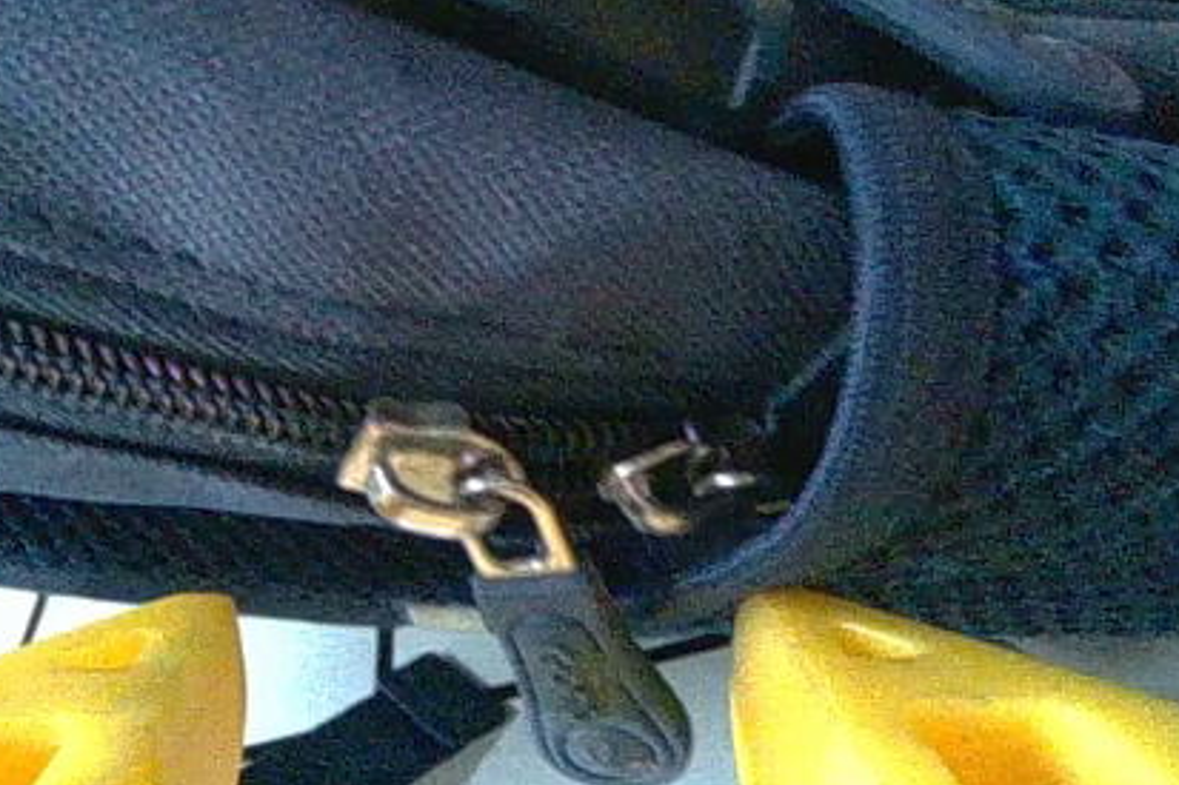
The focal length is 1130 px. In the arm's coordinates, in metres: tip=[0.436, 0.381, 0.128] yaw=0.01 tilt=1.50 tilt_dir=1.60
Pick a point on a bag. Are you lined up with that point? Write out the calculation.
Bag: pixel (18, 241)
Where the gripper would land if lowered straight down: (483, 648)
Error right in the image ≈ -0.019 m
Error up in the image ≈ 0.002 m
Image right, in the arm's axes = (cos(yaw), sin(yaw)) = (cos(0.01), sin(0.01)) = (1.000, 0.010)
Image up, in the arm's axes = (-sin(yaw), cos(yaw)) = (-0.010, 1.000)
Move = error right * image right + error up * image up = -0.019 * (1.000, 0.010) + 0.002 * (-0.010, 1.000) = (-0.019, 0.002) m
New position = tip + move = (0.436, 0.381) + (-0.019, 0.002) = (0.417, 0.383) m
Length of the move = sqrt((-0.019)^2 + 0.002^2) = 0.019 m
Lined up (within 0.02 m)? 0.019 < 0.02, so yes
